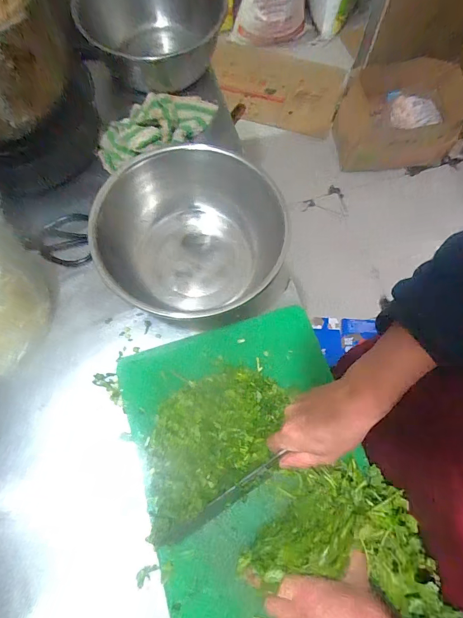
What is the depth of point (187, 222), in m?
0.54
